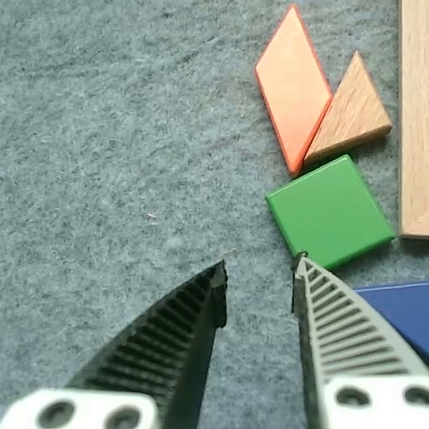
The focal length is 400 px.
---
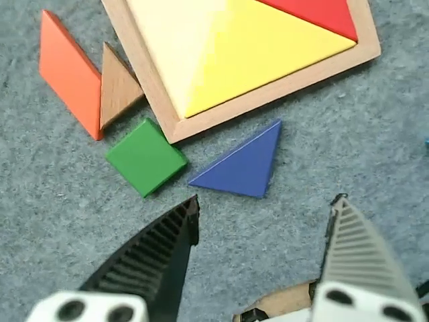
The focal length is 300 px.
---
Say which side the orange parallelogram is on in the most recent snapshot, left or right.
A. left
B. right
A
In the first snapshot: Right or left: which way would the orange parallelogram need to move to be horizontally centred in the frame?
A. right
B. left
B
